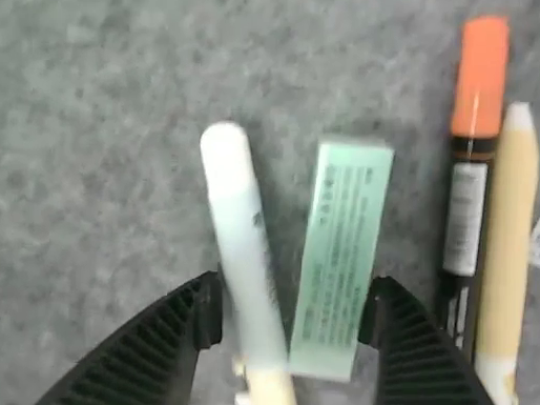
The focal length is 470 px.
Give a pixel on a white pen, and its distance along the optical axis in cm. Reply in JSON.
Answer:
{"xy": [241, 233], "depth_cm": 11.2}

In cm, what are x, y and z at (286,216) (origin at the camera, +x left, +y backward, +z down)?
(-0.4, -12.2, 0.4)

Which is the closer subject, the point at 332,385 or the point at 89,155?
the point at 89,155

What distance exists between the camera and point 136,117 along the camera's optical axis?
112 mm

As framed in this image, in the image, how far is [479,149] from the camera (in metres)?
0.111

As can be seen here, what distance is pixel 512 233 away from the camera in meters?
0.118

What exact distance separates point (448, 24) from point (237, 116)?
5.3 cm

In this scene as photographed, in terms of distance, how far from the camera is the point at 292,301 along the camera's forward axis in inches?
5.09

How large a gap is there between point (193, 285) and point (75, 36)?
0.063 meters

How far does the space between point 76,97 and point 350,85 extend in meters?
0.064

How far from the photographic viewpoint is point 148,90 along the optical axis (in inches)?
4.34

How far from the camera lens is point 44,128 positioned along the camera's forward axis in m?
0.111

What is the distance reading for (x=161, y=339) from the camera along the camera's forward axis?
10.0 cm

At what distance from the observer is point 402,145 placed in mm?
119

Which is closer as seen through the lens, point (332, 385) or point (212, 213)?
point (212, 213)

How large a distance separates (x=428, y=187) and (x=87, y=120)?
0.280 feet

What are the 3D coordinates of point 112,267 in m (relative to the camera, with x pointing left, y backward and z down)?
(0.041, -0.122, 0.017)
